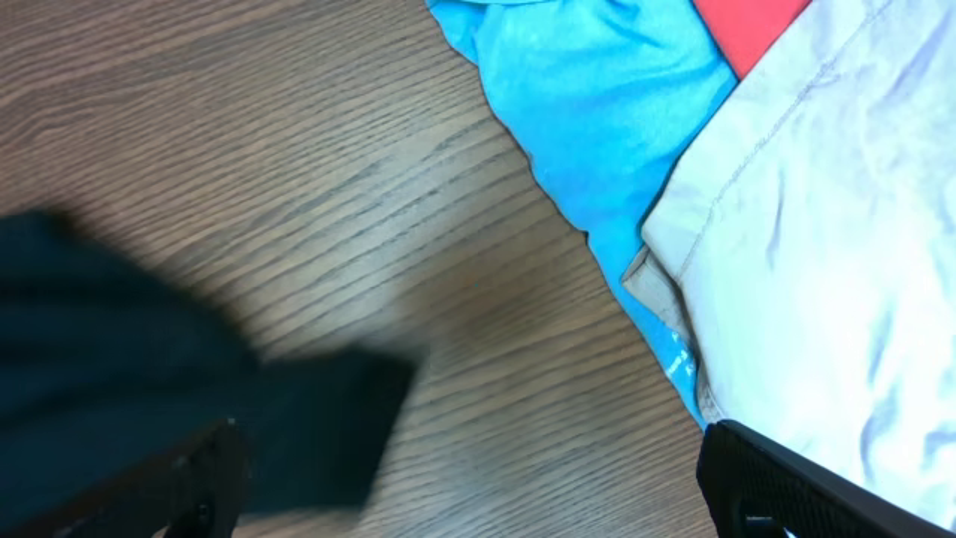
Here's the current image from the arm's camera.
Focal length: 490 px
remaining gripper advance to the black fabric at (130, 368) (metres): 0.14
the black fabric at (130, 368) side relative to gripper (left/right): left
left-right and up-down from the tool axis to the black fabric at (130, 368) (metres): 0.19 left, then 0.09 down
